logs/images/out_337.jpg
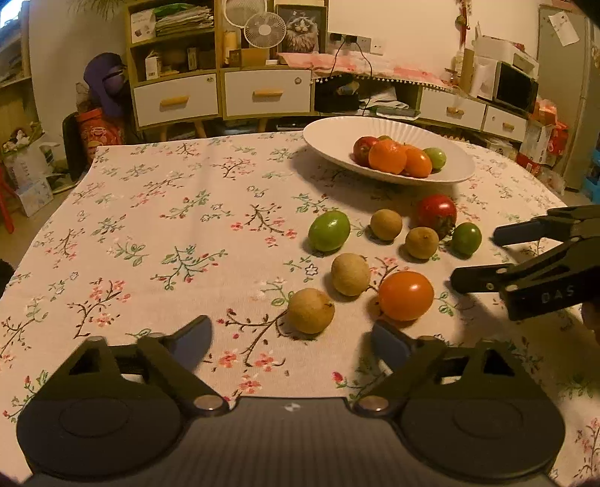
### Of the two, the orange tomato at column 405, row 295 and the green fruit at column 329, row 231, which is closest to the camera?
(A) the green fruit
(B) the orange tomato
(B) the orange tomato

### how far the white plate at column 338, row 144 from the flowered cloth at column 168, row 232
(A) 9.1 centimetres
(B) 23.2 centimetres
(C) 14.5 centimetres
(B) 23.2 centimetres

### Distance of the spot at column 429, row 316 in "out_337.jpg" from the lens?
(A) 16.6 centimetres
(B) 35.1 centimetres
(A) 16.6 centimetres

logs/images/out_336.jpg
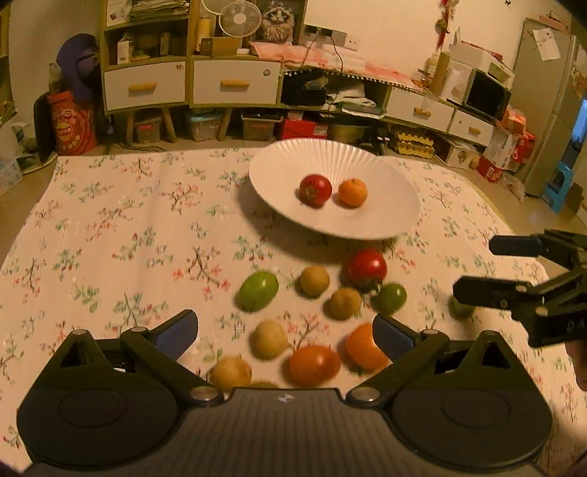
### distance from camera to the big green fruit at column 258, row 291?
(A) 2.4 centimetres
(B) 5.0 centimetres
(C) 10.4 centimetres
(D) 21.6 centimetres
(D) 21.6 centimetres

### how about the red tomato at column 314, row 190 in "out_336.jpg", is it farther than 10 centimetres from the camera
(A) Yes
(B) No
(A) Yes

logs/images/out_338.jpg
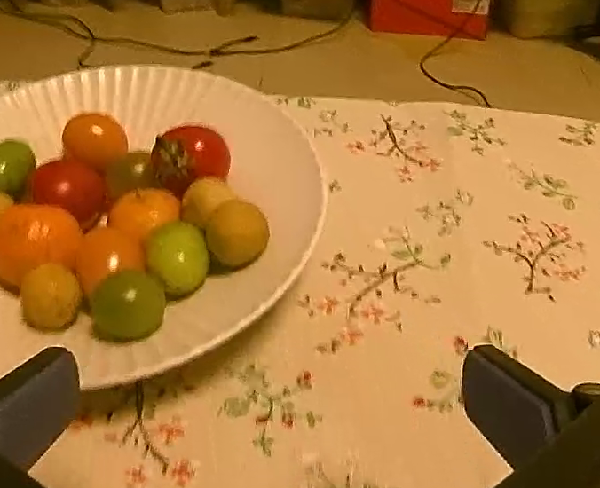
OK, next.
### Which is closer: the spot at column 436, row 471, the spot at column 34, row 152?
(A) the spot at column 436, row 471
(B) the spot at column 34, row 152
(A) the spot at column 436, row 471

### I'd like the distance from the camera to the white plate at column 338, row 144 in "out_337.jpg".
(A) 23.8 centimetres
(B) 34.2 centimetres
(B) 34.2 centimetres

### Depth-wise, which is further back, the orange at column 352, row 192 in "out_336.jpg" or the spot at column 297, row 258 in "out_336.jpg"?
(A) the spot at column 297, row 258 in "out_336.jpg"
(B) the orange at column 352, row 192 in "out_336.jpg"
(B) the orange at column 352, row 192 in "out_336.jpg"

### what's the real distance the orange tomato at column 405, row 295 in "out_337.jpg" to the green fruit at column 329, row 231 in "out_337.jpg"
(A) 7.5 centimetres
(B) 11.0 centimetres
(A) 7.5 centimetres

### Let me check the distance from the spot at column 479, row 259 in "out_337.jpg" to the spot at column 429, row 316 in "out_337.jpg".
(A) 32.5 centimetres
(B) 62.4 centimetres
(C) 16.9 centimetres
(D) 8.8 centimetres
(D) 8.8 centimetres

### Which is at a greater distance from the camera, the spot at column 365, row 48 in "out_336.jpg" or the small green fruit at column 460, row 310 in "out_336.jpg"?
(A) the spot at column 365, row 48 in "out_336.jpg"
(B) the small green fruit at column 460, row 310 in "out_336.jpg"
(A) the spot at column 365, row 48 in "out_336.jpg"

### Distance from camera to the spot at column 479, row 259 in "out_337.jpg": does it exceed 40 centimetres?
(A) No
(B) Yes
(A) No

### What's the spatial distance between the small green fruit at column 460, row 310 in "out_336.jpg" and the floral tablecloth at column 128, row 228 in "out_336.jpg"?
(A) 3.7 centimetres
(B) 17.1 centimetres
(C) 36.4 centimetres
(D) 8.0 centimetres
(C) 36.4 centimetres

